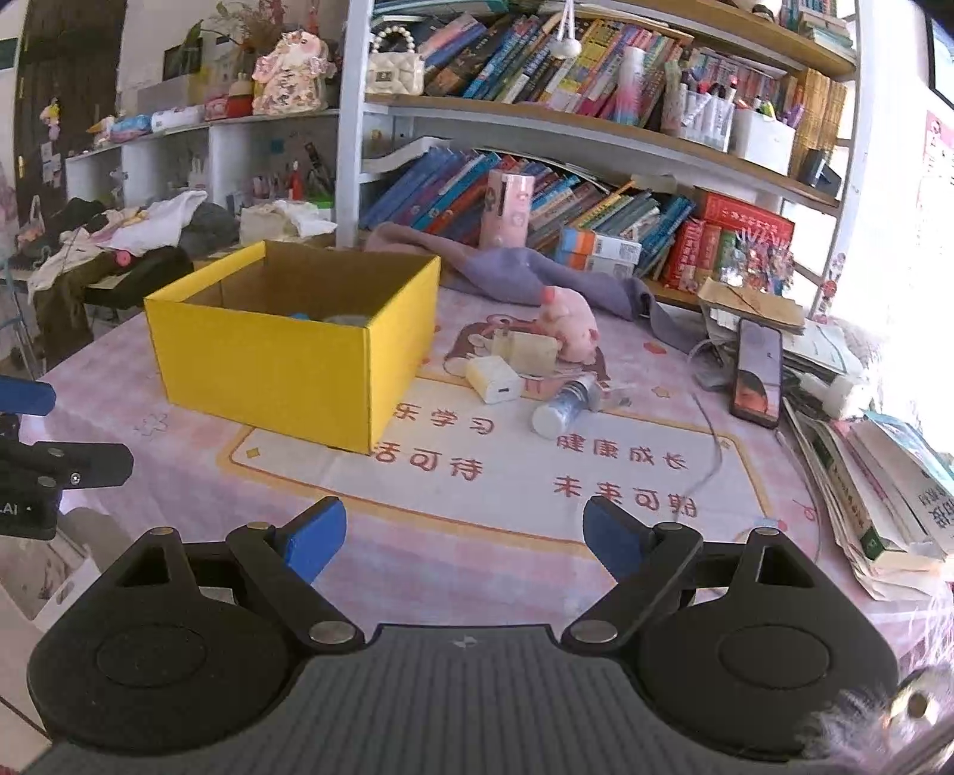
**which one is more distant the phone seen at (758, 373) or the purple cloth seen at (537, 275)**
purple cloth

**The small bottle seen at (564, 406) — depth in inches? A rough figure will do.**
16

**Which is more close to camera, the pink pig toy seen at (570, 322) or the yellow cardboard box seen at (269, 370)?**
yellow cardboard box

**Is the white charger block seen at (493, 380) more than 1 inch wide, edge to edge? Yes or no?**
Yes.

